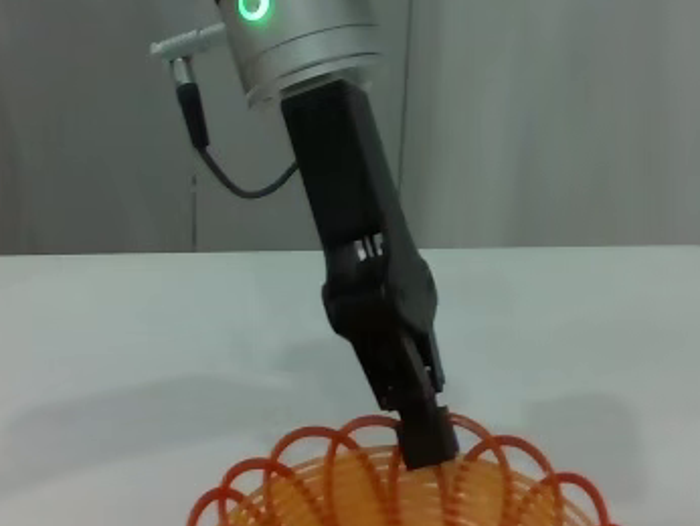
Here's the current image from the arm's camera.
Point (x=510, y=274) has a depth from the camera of 78.0 centimetres.
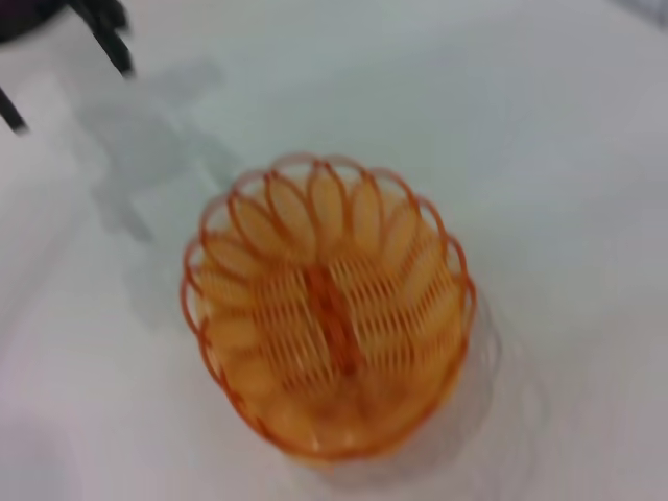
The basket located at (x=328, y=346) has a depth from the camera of 33.2 centimetres.
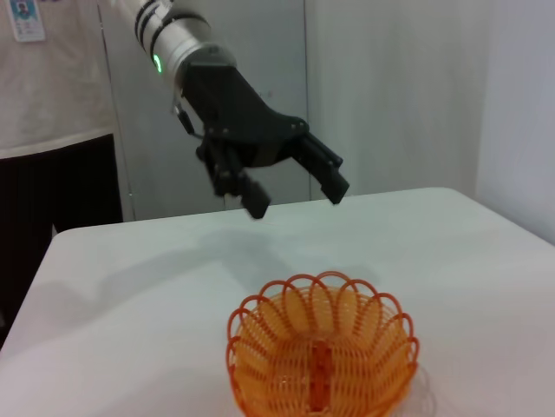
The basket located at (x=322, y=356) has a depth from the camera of 44.1 centimetres.
